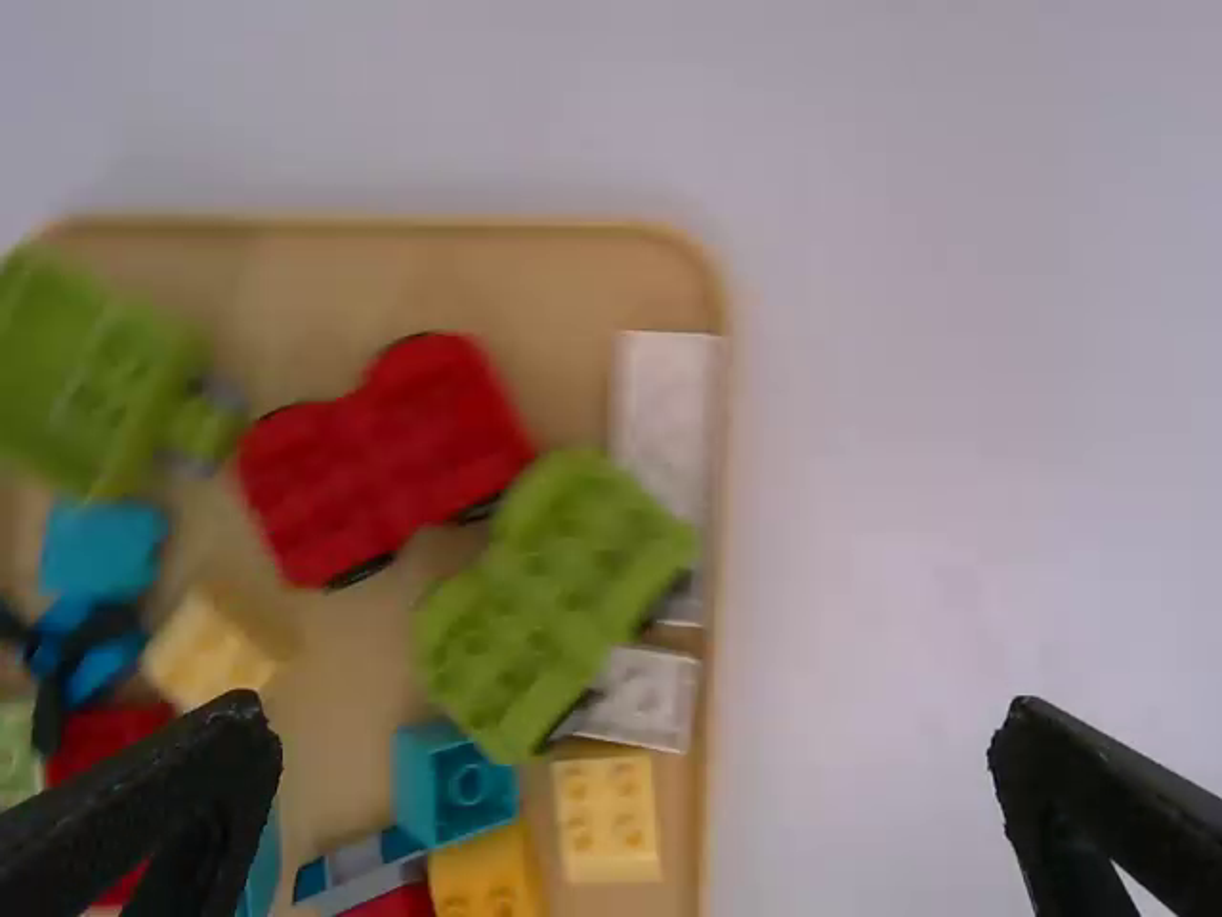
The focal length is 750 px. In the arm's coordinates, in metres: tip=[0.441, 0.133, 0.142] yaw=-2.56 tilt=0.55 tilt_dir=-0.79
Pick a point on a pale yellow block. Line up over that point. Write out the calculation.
Pale yellow block: at (604, 793)
Going straight down, the gripper lands at: (686, 606)
Gap right in the picture ≈ -0.026 m
Gap up in the picture ≈ -0.060 m
Picture right, in the arm's axes = (cos(yaw), sin(yaw)) = (cos(-2.56), sin(-2.56)) = (-0.836, -0.549)
Picture up, in the arm's axes = (-sin(yaw), cos(yaw)) = (0.549, -0.836)
Move = gap right × picture right + gap up × picture up = -0.026 × (-0.836, -0.549) + (-0.060) × (0.549, -0.836) = (-0.011, 0.064) m
Goal = tip + move = (0.441, 0.133) + (-0.011, 0.064) = (0.430, 0.197) m
Distance to move = √((-0.011)² + 0.064²) = 0.065 m
Already lined up (within 0.02 m)? 0.065 ≥ 0.02, so no
